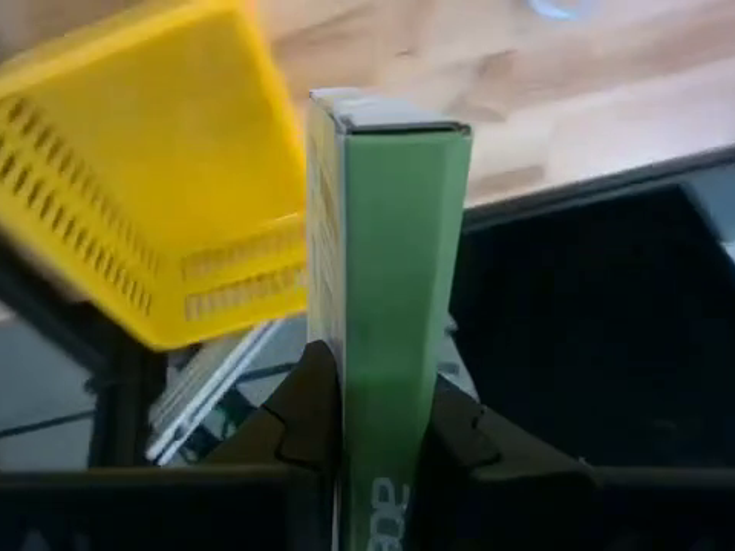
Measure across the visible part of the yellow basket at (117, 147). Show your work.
Real size ≈ 13.5 cm
Edges: (15, 240), (295, 128)
Size in pixels = √((295 - 15)² + (240 - 128)²) = 302 px
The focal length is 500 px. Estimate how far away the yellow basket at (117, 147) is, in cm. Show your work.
Distance = focal length × real size / size in pixels = 500 × 13.5 / 302 = 22.4 cm
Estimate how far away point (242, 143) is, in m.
0.247
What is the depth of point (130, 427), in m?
0.250
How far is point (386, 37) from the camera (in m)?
0.217
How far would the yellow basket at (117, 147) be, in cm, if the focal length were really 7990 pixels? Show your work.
Distance = focal length × real size / size in pixels = 7990 × 13.5 / 302 = 357.2 cm
